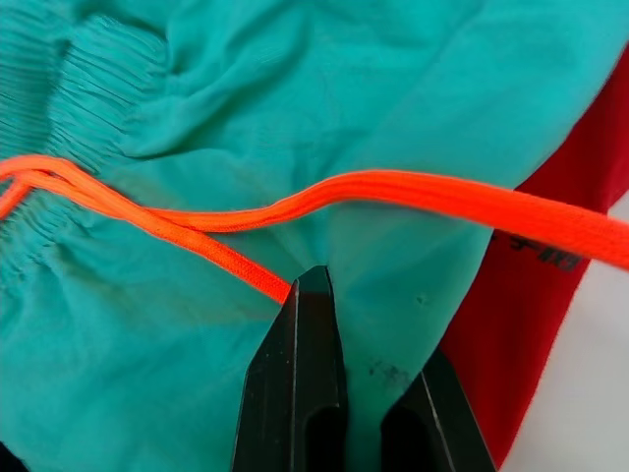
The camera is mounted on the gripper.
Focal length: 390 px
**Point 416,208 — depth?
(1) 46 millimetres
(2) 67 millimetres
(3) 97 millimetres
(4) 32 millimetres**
2

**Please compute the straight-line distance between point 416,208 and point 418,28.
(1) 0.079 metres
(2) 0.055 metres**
2

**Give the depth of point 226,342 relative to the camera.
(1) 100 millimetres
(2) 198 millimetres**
1

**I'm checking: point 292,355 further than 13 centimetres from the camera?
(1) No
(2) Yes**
1

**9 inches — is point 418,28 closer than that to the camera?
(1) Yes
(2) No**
1

